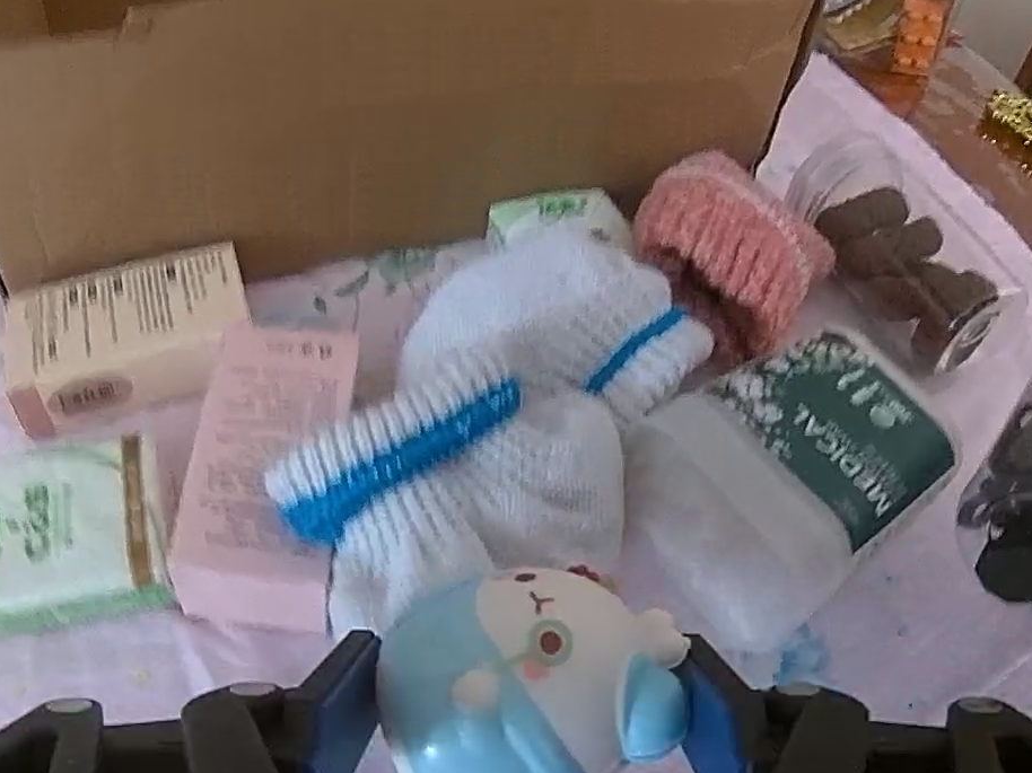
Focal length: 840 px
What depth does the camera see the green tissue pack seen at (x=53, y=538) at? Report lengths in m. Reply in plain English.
Relative to the camera, the green tissue pack seen at (x=53, y=538) sits at a depth of 0.188m.
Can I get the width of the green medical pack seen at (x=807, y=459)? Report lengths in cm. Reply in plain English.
To grasp the green medical pack seen at (x=807, y=459), the gripper must open about 6.0cm.
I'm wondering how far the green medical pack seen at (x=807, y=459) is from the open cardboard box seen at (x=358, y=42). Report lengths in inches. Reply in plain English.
From the open cardboard box seen at (x=358, y=42) to the green medical pack seen at (x=807, y=459) it is 6.5in.
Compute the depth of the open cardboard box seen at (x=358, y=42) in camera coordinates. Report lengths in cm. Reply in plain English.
The open cardboard box seen at (x=358, y=42) appears at a camera distance of 21.3cm.
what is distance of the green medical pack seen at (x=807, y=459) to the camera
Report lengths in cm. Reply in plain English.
From the lens, the green medical pack seen at (x=807, y=459) is about 20.1cm away.
